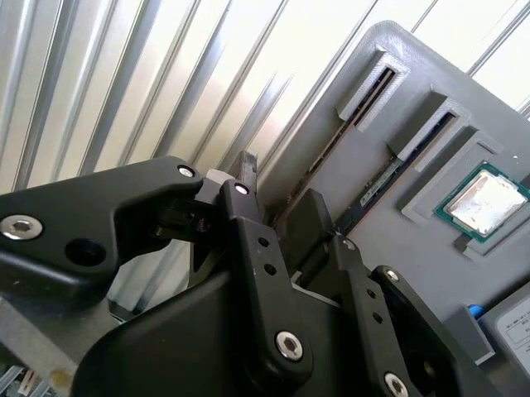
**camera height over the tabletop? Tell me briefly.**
It's 7.4 in up.

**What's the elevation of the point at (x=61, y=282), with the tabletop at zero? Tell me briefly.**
Its height is 5.9 in.

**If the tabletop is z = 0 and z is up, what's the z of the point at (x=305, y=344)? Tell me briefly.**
Its height is 5.5 in.

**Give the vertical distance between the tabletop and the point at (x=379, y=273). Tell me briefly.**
It's 3.5 in up.

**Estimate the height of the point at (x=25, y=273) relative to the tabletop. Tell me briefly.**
Its height is 5.9 in.

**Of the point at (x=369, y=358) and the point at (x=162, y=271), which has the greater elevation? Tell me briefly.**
The point at (x=369, y=358) is higher.

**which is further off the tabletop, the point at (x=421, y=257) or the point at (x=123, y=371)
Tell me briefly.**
The point at (x=123, y=371) is higher.

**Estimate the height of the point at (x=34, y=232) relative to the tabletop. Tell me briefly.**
It's 5.6 in up.

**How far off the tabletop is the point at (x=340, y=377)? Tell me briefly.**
It's 5.4 in up.

